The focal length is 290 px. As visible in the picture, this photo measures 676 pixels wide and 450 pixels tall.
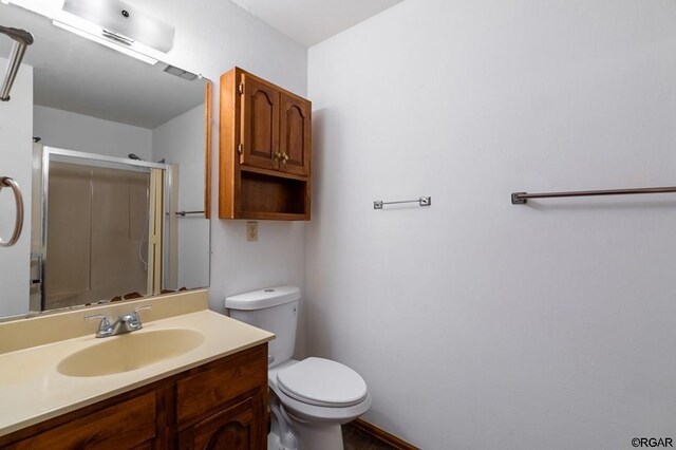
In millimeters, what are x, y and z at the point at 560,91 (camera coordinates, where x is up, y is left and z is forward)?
(547, -910, 1191)

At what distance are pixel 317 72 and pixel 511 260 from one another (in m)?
1.67

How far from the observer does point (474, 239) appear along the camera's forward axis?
1.38 metres

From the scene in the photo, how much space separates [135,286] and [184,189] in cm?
48

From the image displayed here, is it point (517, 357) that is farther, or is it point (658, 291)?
point (517, 357)

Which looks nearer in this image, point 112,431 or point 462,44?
point 112,431

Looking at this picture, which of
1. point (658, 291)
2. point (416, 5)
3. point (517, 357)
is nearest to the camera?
point (658, 291)

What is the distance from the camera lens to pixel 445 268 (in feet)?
4.81

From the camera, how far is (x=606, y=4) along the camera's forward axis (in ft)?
3.62

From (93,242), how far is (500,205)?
171 centimetres

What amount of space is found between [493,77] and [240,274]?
161 cm

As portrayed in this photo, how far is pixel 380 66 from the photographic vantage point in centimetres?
169

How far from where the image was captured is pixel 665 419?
1012mm

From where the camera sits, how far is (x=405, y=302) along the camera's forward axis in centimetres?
160

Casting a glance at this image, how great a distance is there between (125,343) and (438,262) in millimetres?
1388

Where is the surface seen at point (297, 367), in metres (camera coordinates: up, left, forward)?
(-0.73, 0.21, 1.49)

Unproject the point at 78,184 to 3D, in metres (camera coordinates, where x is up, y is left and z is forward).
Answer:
(0.16, 0.99, 1.11)

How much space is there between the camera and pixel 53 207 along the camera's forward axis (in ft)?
3.44

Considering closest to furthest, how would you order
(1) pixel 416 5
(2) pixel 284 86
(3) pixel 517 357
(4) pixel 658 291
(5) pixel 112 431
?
(5) pixel 112 431
(4) pixel 658 291
(3) pixel 517 357
(1) pixel 416 5
(2) pixel 284 86

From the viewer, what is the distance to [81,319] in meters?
1.08

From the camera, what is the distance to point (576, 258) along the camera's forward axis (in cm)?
116

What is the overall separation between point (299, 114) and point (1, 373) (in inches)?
63.1

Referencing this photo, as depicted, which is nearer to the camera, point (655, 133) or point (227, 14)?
point (655, 133)
